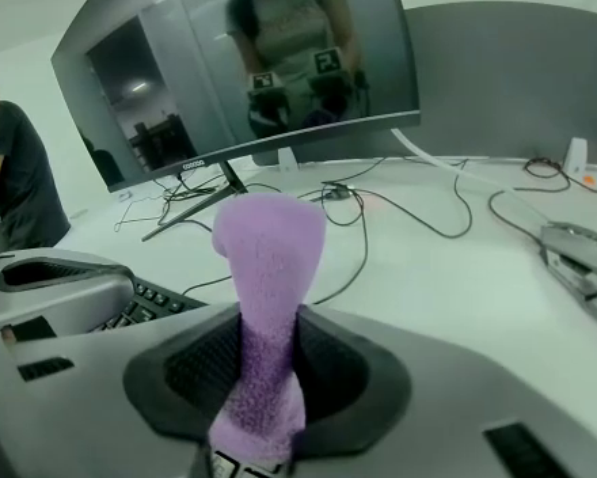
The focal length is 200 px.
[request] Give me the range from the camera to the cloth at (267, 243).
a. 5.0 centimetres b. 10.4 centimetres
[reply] b. 10.4 centimetres
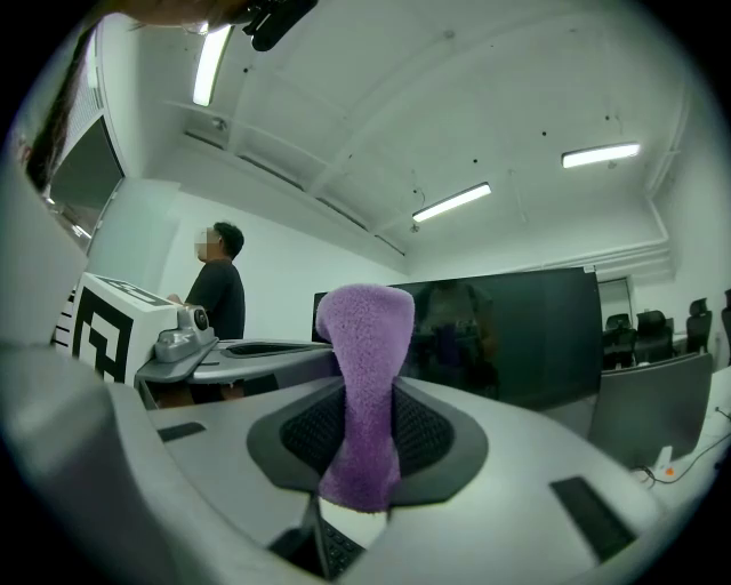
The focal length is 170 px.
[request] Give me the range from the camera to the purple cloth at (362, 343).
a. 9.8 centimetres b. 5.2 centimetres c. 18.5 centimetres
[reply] a. 9.8 centimetres
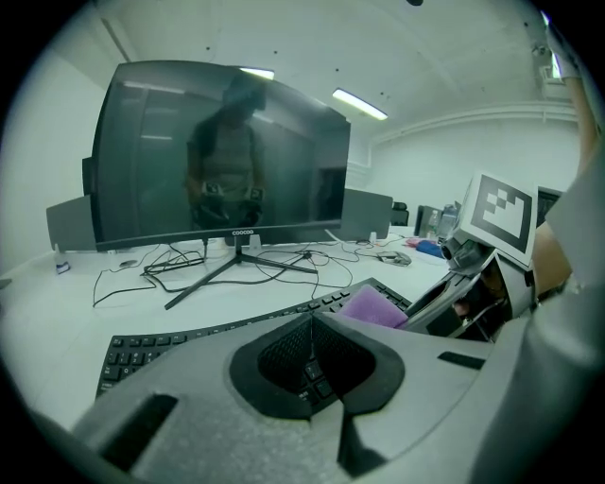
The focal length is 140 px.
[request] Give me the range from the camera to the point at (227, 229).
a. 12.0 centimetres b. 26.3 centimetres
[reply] b. 26.3 centimetres
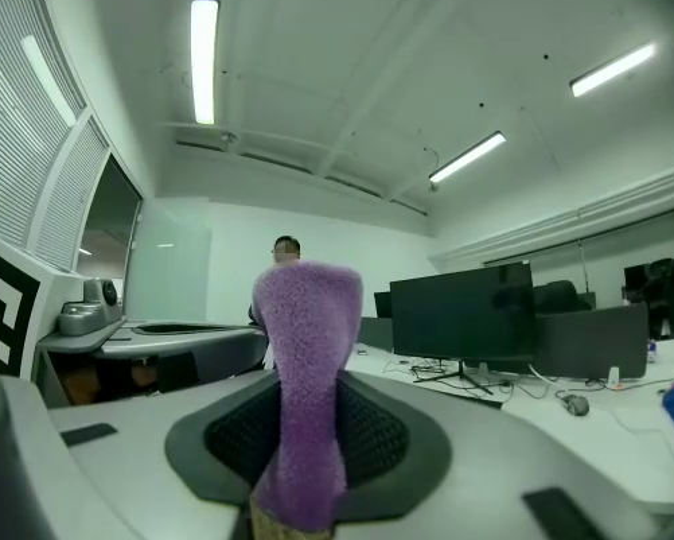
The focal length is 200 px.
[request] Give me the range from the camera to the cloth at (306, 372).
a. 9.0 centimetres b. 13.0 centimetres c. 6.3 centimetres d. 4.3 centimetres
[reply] a. 9.0 centimetres
